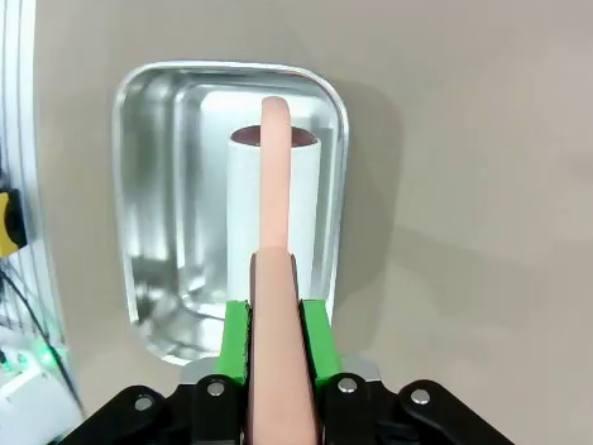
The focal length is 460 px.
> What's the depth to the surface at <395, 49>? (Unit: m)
0.245
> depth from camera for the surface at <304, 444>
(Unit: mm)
93
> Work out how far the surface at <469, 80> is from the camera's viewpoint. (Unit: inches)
9.5
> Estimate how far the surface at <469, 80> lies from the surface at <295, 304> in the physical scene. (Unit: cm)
17.6
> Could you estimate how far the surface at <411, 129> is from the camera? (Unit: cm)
25.7
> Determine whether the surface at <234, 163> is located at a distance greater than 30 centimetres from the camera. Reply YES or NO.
NO.
